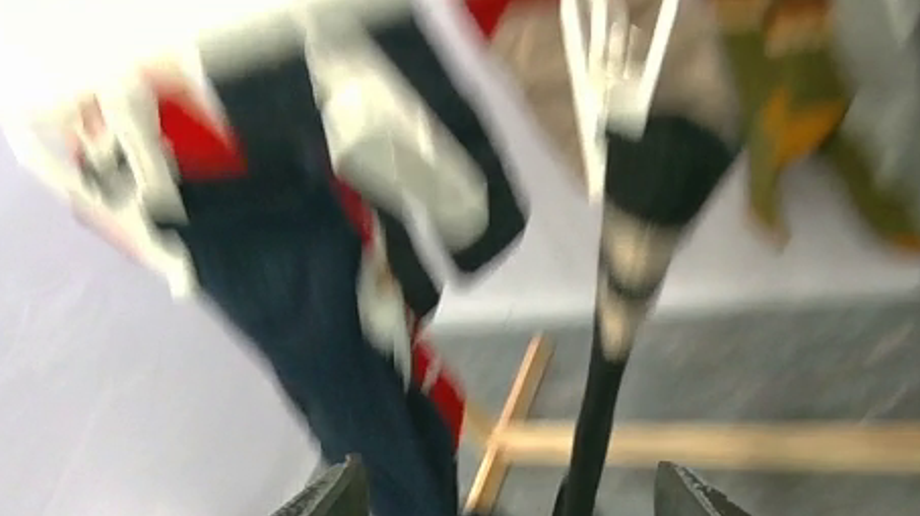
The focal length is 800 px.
finger-to-white clip seen at column 612, row 84 gap: 100 mm
